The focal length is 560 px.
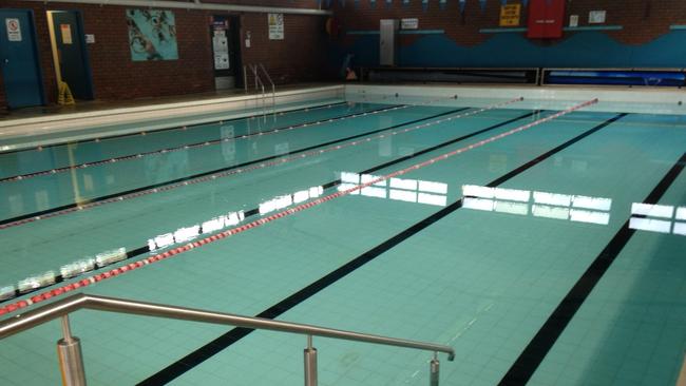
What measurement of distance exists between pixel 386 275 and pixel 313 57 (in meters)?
14.7

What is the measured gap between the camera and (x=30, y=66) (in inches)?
433

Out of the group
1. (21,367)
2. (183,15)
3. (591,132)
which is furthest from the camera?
(183,15)

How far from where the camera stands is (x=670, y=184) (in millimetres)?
5941

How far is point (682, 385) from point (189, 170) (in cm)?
622

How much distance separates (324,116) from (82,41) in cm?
527

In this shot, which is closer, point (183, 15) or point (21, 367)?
point (21, 367)

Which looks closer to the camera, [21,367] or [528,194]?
[21,367]

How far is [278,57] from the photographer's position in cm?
1625

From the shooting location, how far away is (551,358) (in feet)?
9.09

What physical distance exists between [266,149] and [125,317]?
5.30 metres

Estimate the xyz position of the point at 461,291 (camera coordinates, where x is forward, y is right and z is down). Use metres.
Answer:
(3.54, 0.75, 0.62)

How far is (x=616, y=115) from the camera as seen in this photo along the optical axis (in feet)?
36.6

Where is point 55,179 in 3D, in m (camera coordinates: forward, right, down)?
(6.64, -3.39, -0.16)

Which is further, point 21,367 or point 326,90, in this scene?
point 326,90

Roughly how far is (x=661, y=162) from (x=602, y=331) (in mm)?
4793

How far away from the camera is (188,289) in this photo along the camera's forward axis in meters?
3.62

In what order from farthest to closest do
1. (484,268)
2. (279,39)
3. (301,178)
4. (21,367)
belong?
1. (279,39)
2. (301,178)
3. (484,268)
4. (21,367)

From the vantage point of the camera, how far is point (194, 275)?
3838 mm

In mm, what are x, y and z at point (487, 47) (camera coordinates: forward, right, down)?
(16078, 4116, -4146)

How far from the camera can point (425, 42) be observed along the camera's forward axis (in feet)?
55.4

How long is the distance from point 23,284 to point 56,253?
563mm

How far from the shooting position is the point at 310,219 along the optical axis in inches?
197
